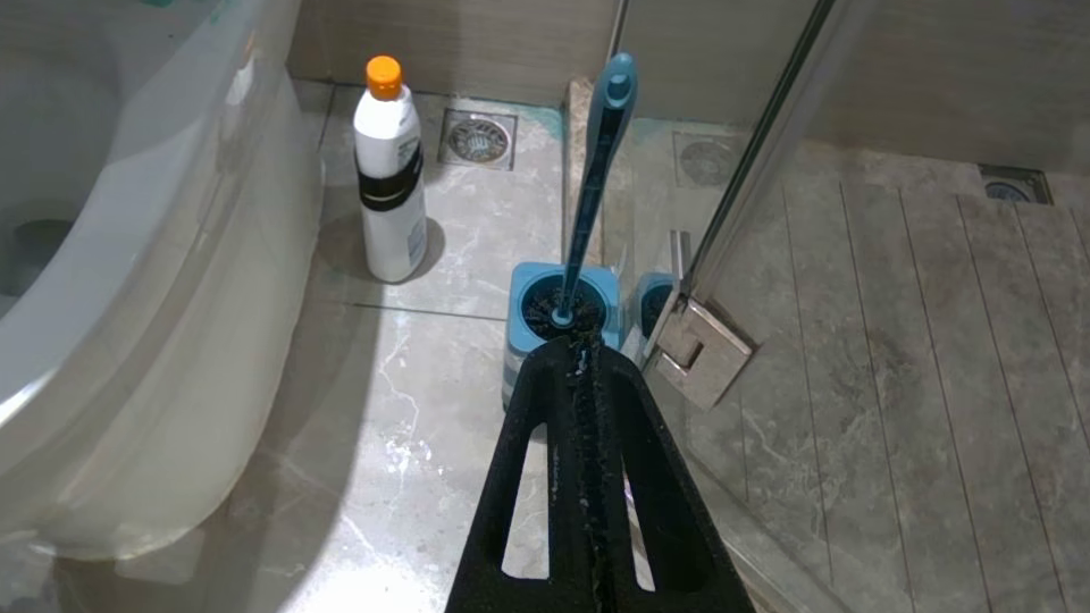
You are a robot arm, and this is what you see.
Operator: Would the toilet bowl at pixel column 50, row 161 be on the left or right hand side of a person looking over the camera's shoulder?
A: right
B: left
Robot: B: left
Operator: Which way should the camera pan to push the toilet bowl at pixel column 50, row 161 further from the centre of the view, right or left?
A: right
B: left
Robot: A: right
